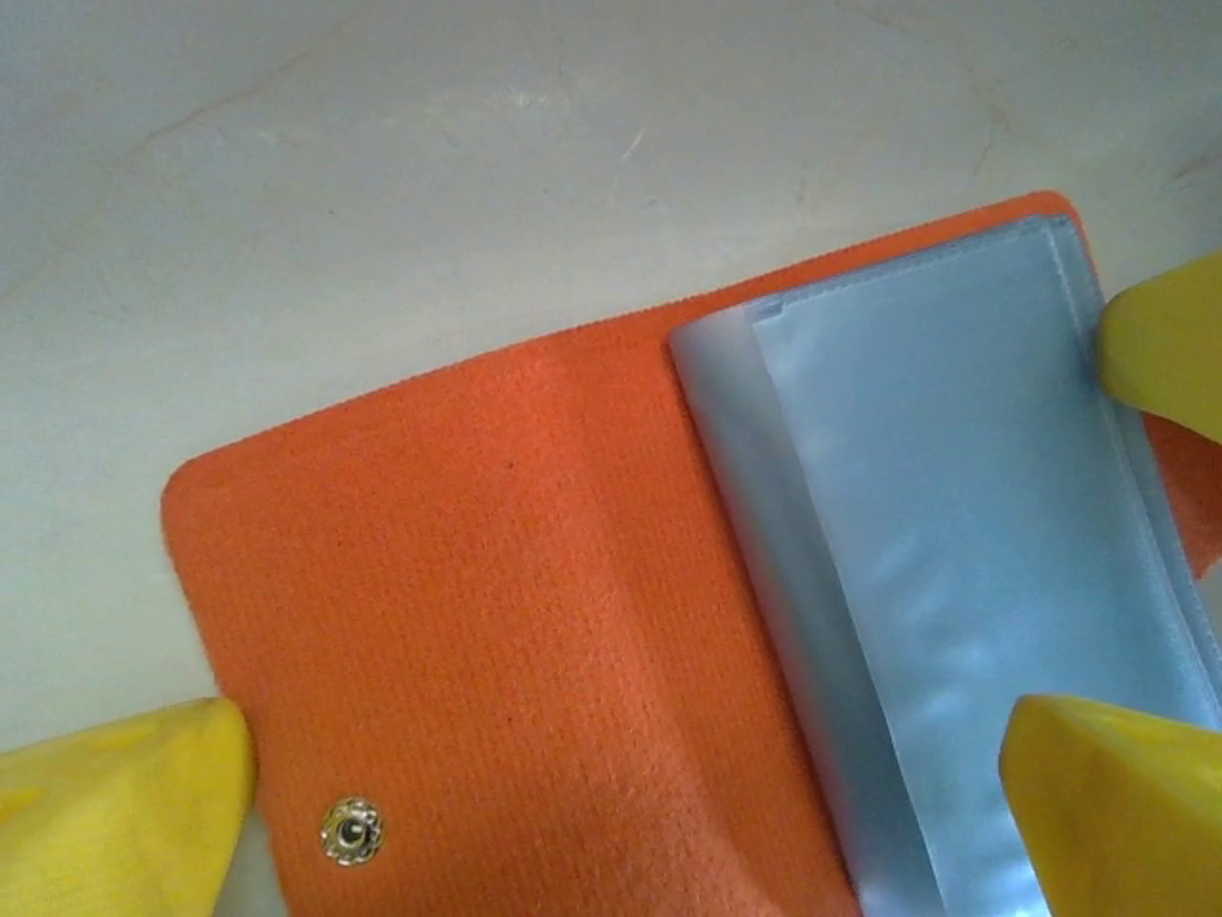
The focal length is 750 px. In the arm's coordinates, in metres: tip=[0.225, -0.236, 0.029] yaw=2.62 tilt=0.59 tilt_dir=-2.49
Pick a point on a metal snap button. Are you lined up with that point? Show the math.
Metal snap button: at (354, 822)
Spot straight below the gripper: (606, 717)
Gap right in the picture ≈ -0.033 m
Gap up in the picture ≈ -0.011 m
Picture right, in the arm's axes = (cos(yaw), sin(yaw)) = (cos(2.62), sin(2.62)) = (-0.867, 0.498)
Picture up, in the arm's axes = (-sin(yaw), cos(yaw)) = (-0.498, -0.867)
Move = gap right × picture right + gap up × picture up = -0.033 × (-0.867, 0.498) + (-0.011) × (-0.498, -0.867) = (0.034, -0.007) m
Target = tip + move = (0.225, -0.236) + (0.034, -0.007) = (0.259, -0.243) m
Length of the move = √(0.034² + (-0.007)²) = 0.035 m
Lined up (within 0.02 m)? 0.035 ≥ 0.02, so no
